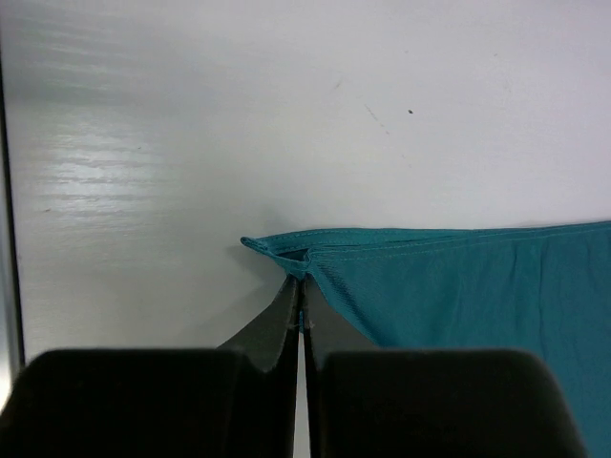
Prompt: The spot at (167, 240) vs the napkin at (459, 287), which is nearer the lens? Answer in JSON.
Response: {"result": "spot at (167, 240)"}

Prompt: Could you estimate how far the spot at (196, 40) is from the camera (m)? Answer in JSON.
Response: {"result_m": 0.148}

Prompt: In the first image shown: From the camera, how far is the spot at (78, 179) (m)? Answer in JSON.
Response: {"result_m": 0.126}

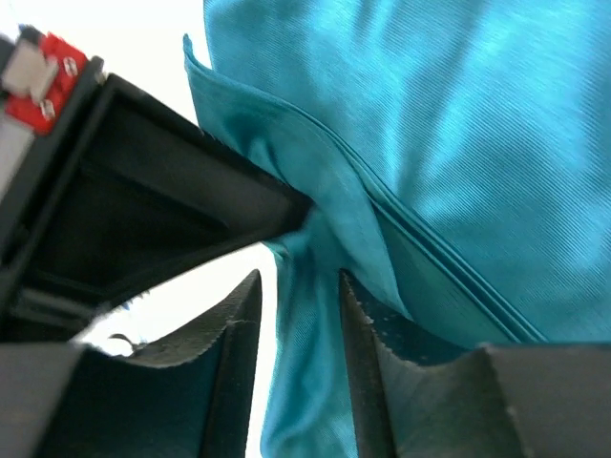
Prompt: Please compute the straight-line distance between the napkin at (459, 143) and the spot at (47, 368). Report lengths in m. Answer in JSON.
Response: {"result_m": 0.105}

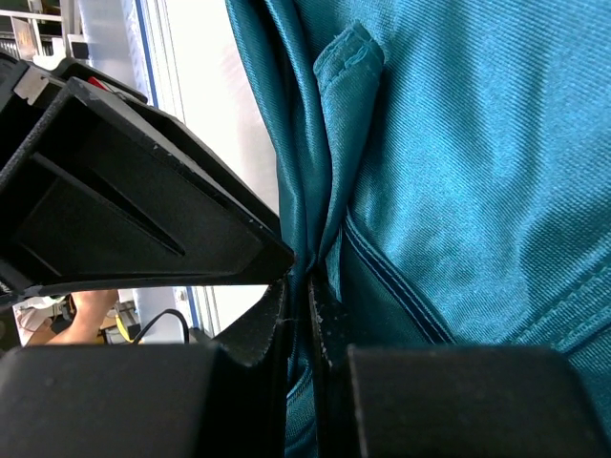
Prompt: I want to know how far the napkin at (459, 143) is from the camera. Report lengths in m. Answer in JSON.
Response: {"result_m": 0.094}

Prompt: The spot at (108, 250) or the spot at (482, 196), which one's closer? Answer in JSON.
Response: {"result": "spot at (482, 196)"}

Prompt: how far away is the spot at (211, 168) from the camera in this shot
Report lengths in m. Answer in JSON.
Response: {"result_m": 0.158}

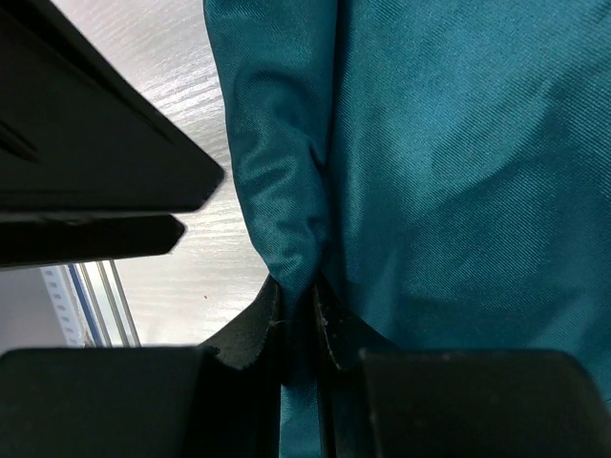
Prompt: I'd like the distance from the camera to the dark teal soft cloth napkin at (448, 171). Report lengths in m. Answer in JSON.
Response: {"result_m": 0.108}

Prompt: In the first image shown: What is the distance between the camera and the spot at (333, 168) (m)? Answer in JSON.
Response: {"result_m": 0.178}

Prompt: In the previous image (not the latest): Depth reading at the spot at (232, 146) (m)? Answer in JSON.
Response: {"result_m": 0.210}

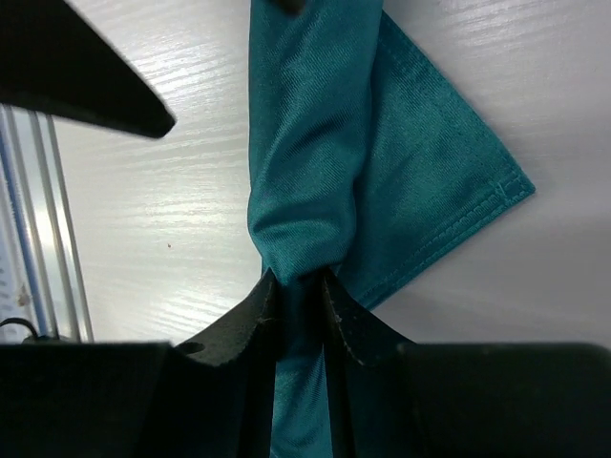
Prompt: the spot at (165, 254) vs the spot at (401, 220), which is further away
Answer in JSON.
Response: {"result": "spot at (165, 254)"}

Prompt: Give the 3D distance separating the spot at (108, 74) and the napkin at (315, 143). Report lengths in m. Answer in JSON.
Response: {"result_m": 0.062}

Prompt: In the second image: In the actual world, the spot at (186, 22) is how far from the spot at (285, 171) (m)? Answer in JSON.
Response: {"result_m": 0.084}

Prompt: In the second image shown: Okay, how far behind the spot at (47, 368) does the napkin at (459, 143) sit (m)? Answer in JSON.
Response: {"result_m": 0.071}

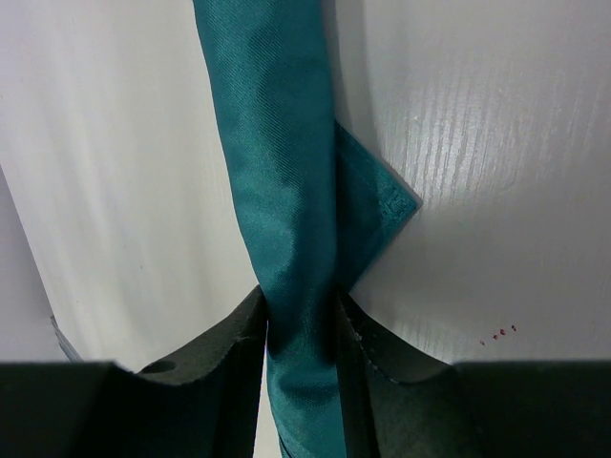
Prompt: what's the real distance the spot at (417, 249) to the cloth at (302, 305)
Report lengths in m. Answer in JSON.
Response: {"result_m": 0.044}

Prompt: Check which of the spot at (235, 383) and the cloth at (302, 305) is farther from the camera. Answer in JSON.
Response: {"result": "cloth at (302, 305)"}

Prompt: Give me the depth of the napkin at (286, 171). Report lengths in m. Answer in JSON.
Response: {"result_m": 0.120}

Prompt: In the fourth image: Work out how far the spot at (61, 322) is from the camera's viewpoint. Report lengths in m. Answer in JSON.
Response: {"result_m": 0.334}

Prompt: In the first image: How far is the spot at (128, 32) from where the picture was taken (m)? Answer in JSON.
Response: {"result_m": 0.136}

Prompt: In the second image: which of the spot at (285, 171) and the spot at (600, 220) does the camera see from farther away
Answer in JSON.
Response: {"result": "spot at (285, 171)"}

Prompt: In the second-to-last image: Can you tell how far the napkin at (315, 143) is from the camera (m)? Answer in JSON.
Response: {"result_m": 0.123}

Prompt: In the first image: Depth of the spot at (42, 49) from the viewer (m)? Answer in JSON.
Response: {"result_m": 0.122}

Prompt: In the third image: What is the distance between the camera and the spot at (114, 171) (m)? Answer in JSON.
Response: {"result_m": 0.117}

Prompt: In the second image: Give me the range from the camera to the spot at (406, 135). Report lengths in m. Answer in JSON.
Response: {"result_m": 0.116}

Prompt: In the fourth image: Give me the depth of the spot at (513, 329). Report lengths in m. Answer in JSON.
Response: {"result_m": 0.111}

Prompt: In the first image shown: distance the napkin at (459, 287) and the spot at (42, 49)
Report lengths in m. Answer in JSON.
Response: {"result_m": 0.219}

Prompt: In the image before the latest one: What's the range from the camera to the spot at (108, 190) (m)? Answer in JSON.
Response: {"result_m": 0.217}

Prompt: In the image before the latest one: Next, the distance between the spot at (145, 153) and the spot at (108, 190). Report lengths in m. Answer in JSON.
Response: {"result_m": 0.042}

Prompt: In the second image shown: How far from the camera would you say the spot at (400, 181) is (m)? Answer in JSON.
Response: {"result_m": 0.121}

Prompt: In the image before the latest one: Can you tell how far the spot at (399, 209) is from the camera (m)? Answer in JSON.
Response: {"result_m": 0.131}

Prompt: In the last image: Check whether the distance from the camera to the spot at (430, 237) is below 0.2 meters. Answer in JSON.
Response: {"result": true}

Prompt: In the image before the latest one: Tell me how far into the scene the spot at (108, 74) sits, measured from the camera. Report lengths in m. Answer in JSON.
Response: {"result_m": 0.097}

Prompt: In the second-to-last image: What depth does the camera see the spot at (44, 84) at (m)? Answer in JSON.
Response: {"result_m": 0.080}

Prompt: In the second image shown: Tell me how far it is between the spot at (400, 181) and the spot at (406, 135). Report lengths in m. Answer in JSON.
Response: {"result_m": 0.015}

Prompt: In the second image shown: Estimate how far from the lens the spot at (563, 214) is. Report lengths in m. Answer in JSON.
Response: {"result_m": 0.094}

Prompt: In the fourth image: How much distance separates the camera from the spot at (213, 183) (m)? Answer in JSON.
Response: {"result_m": 0.084}

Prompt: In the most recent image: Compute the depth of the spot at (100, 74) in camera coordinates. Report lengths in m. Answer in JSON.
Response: {"result_m": 0.248}

